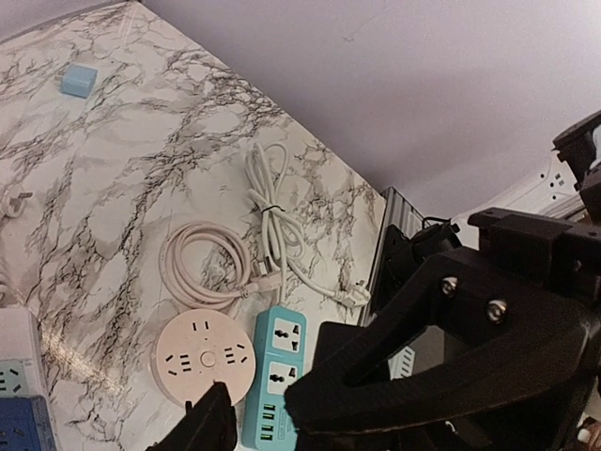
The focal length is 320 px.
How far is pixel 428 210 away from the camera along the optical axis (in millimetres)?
686

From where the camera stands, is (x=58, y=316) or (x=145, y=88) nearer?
(x=58, y=316)

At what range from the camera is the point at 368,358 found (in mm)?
82

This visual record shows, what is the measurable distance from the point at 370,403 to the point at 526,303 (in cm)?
5.1

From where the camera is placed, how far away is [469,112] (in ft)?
1.670

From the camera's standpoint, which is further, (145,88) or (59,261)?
(145,88)

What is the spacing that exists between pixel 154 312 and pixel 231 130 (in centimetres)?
30.4

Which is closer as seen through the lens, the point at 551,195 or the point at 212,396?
the point at 212,396

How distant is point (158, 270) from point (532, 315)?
0.326 meters

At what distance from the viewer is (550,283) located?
0.078 meters

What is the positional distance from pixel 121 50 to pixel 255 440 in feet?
1.908

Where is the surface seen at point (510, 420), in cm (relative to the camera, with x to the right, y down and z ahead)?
(7.3, 6.8, 8.4)

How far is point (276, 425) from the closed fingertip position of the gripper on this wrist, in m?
0.229

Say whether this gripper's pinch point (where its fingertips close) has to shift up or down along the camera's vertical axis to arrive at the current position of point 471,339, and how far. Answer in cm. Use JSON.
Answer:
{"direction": "up", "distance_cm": 1.9}

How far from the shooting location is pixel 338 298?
42.7 centimetres

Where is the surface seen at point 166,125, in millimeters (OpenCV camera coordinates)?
(-196, -149, 399)

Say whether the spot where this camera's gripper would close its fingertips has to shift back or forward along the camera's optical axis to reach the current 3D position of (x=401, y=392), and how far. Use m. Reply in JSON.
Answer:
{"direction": "back", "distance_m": 0.028}

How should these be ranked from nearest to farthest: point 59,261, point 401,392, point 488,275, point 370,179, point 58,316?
1. point 401,392
2. point 488,275
3. point 58,316
4. point 59,261
5. point 370,179

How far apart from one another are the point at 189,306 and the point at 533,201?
1.474 feet

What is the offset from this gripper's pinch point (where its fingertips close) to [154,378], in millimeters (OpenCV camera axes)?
(-145, 86, 164)

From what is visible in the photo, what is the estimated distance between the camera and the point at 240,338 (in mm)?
300

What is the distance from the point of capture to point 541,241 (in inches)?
3.11

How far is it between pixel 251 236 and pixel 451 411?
1.176ft

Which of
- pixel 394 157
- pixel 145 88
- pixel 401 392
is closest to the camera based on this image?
pixel 401 392

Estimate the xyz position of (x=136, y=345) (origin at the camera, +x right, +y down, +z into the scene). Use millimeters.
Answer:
(-163, 108, 261)

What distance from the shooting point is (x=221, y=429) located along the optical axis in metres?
0.075

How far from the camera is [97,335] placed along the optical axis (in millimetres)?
242
